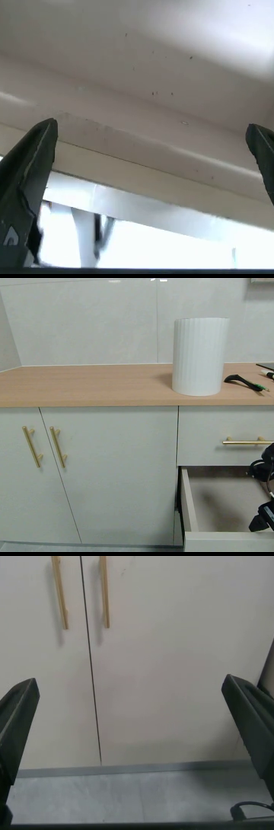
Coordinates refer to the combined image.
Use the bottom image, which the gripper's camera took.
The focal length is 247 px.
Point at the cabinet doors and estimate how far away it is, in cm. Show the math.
Position in the image: (176, 655)
Opposite edges: (92, 660), (265, 660)
Size in pixels = 265 - 92 = 173 px
Physical size ≈ 40.4 cm
Depth = focal length · physical size / size in pixels = 247 · 40.4 / 173 = 57.7 cm
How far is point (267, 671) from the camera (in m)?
0.594
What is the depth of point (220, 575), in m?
0.453
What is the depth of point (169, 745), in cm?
72.0
